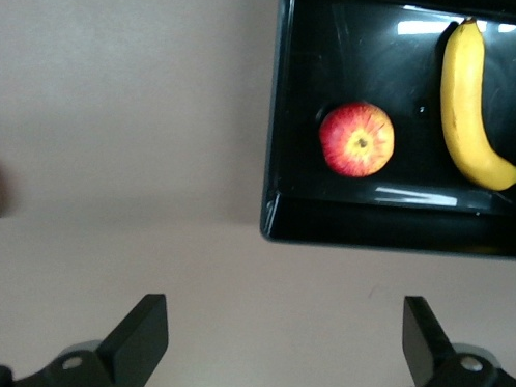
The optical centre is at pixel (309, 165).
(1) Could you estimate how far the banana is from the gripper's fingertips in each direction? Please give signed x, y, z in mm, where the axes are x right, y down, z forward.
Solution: (179, -73, 248)
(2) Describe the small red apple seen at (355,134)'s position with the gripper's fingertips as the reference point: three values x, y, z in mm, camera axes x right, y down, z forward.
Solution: (53, -91, 212)
